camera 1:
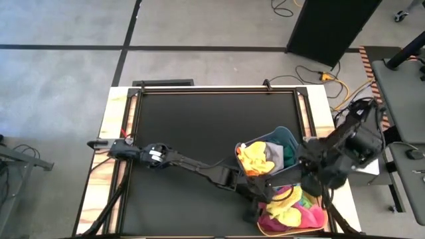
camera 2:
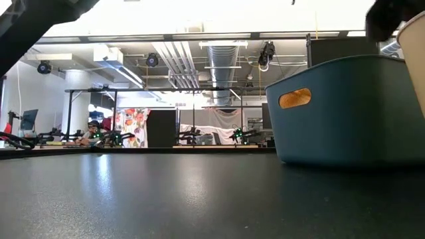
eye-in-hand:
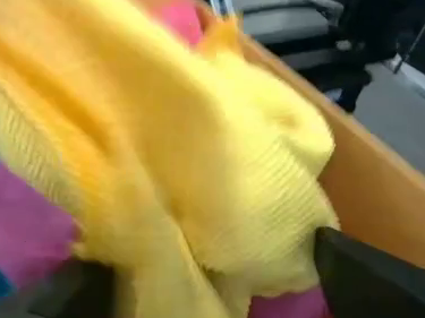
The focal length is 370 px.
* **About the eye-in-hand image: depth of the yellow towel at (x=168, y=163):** 9.3cm
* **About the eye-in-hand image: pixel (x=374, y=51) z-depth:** 46.6cm
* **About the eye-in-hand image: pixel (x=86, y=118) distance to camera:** 8.5cm
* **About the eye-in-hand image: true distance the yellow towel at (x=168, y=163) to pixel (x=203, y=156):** 0.9cm
